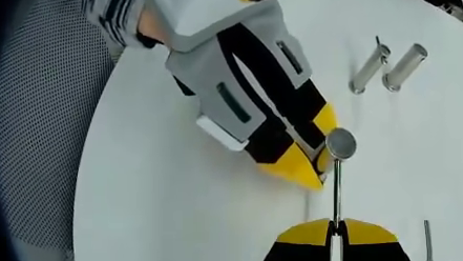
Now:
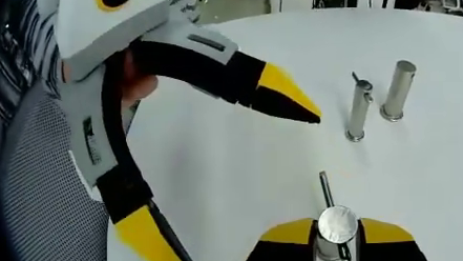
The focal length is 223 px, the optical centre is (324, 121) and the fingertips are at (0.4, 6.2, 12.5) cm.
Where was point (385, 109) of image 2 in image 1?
[387, 78]
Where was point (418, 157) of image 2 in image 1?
[401, 127]
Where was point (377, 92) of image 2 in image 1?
[385, 61]
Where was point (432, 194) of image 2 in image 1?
[403, 161]
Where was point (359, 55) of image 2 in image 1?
[380, 24]
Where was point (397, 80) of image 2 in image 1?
[408, 58]
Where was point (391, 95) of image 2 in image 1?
[397, 68]
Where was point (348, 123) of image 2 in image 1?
[354, 75]
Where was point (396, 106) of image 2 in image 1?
[397, 79]
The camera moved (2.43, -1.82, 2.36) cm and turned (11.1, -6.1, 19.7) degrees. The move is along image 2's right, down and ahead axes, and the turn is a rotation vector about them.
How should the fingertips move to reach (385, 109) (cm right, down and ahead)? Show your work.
Same point in image 1: (387, 78)
Lens distortion: small
With the camera's turn undone = (387, 78) rotated by (-11.1, 6.1, -19.7) degrees = (400, 97)
Parallax in x = 400 - 385 = 15 px
Pixels from centre = 400 - 324 = 76 px
Depth = (focal length · move right - pixels from centre · move ahead) / parallax = (223 · 2.43 - 76 · 2.36) / 15 = (541.89 - 179.36) / 15 = 362.53 / 15 = 24.2 cm
Right of the camera ≈ 6.8 cm
Down from the camera ≈ -1.3 cm
Offset = (right, down, depth) - fingertips = (6.8, -1.3, 24.2) - (0.4, 6.2, 12.5) = (6.4, -7.5, 11.7) cm
Would closing now pinch that exact spot? no
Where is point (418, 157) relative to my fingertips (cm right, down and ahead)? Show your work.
Same point in image 1: (401, 127)
Lens distortion: too large to triangulate
Estimated depth ≈ 20.1 cm
Right of the camera ≈ 9.1 cm
Down from the camera ≈ 3.5 cm
Offset = (right, down, depth) - fingertips = (9.1, 3.5, 20.1) - (0.4, 6.2, 12.5) = (8.7, -2.7, 7.6) cm
Would closing now pinch that exact spot? no
